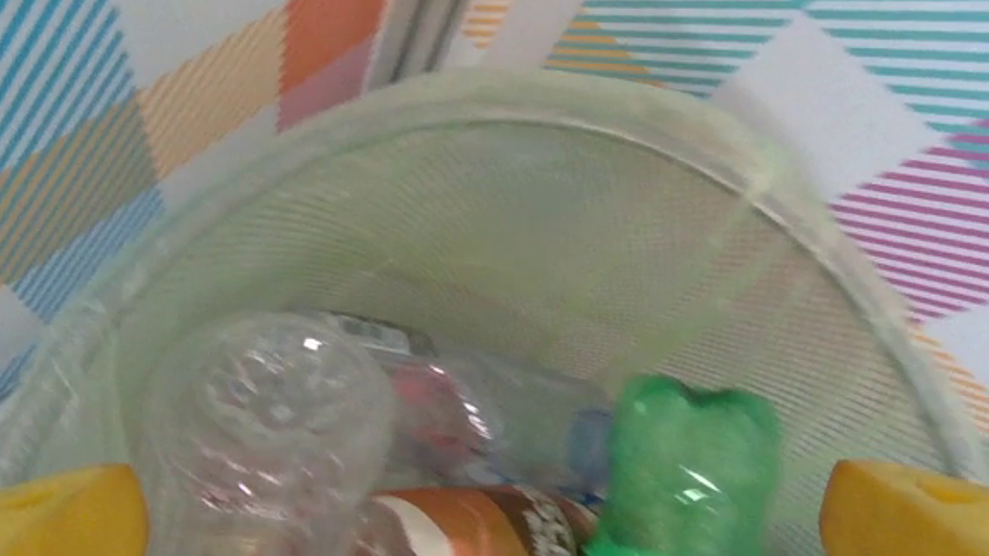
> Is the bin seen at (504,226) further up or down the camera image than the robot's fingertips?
up
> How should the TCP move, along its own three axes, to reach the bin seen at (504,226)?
right: 1.0 cm, down: 3.3 cm and forward: 16.4 cm
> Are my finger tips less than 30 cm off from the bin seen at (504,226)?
yep
